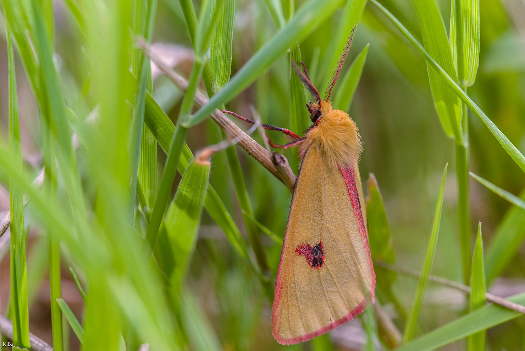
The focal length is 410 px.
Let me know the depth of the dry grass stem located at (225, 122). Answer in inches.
1.4 in

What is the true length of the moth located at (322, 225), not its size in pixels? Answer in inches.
1.3 in

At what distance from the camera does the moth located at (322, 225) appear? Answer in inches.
1.8 in

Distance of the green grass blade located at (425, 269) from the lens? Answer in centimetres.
4.6 cm

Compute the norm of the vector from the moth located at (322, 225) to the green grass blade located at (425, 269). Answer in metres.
0.013 m

